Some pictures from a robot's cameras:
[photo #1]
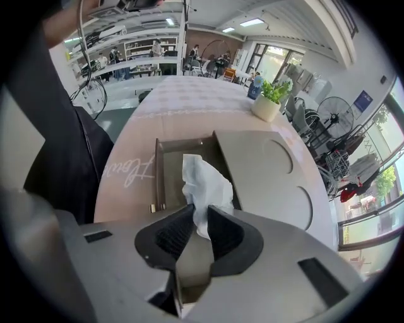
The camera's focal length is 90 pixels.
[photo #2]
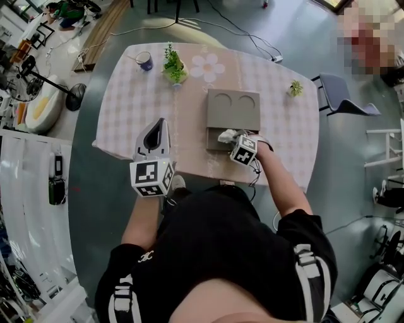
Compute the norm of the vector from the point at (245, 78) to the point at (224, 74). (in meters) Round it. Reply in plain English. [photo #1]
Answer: The 3D distance between the point at (245, 78) and the point at (224, 74) comes to 1.00 m.
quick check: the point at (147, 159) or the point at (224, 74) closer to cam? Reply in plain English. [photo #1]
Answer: Depth-wise, of the point at (147, 159) and the point at (224, 74), the nearer is the point at (147, 159).
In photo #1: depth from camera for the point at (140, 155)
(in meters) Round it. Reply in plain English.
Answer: The depth of the point at (140, 155) is 0.18 m.
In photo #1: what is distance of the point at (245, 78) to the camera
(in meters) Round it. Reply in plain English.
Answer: The image puts the point at (245, 78) at a depth of 2.93 m.
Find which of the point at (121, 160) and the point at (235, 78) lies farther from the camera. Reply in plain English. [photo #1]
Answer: Of the point at (121, 160) and the point at (235, 78), the one sitting further away is the point at (235, 78).
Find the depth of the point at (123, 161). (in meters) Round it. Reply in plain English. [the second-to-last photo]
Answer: The camera is separated from the point at (123, 161) by 0.17 m.
